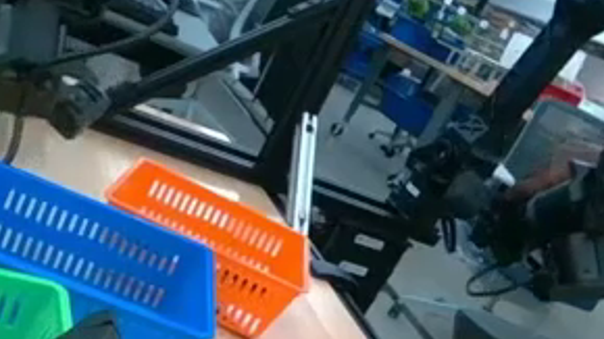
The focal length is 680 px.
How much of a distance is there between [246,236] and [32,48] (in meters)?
0.227

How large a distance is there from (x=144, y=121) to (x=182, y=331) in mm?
508

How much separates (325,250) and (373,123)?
3004 mm

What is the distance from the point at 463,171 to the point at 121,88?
38.3cm

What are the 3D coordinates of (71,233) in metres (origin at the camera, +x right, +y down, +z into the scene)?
(-0.140, 0.039, 0.393)

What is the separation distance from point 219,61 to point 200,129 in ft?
0.436

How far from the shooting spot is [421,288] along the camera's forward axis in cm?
253.5

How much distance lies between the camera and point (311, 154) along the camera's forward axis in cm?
77.7

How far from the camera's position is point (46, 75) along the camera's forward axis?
0.458m

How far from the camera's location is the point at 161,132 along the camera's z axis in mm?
795

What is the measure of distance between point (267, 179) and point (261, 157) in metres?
0.030

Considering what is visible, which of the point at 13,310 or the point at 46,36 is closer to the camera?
the point at 13,310

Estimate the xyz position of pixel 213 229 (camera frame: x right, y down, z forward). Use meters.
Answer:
(-0.074, 0.050, 0.552)

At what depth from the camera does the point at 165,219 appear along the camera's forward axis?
1.774 ft

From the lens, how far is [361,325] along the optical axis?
0.589 metres

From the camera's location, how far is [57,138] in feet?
2.207

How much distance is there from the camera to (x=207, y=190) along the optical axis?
550 mm

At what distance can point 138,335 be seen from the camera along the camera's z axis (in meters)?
0.330

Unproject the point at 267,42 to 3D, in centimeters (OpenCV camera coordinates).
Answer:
(-4.2, -14.5, 78.8)
